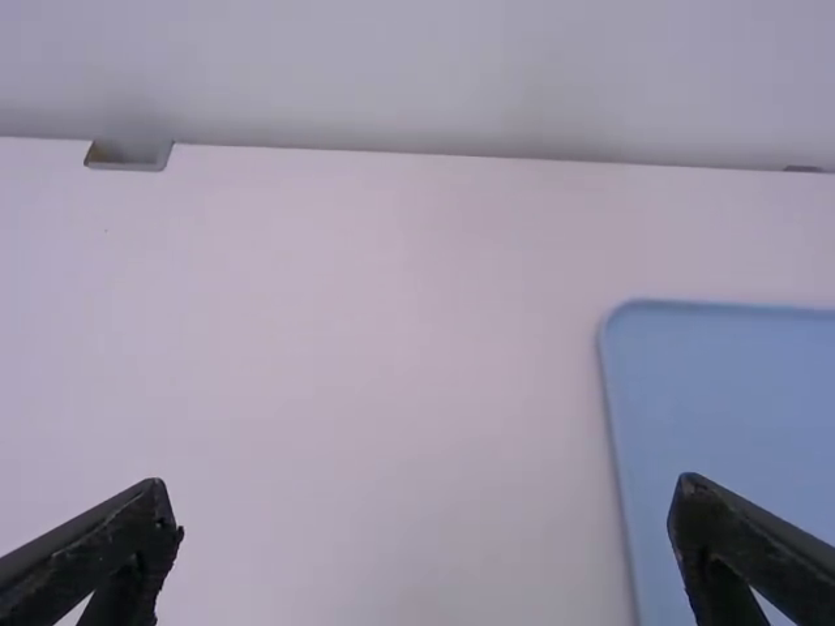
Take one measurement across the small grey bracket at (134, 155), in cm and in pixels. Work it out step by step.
Actual span ≈ 6.8 cm
Edges: (86, 155), (168, 155)
Span in pixels = 168 - 86 = 82 px
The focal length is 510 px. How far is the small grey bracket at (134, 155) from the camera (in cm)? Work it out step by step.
Depth = focal length * actual span / span in pixels = 510 * 6.8 / 82 = 42.3 cm
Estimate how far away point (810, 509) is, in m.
0.29
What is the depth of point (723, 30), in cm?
34.8
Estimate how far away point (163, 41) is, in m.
0.37
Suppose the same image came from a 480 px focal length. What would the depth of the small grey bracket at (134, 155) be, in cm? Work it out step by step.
Depth = focal length * actual span / span in pixels = 480 * 6.8 / 82 = 39.8 cm
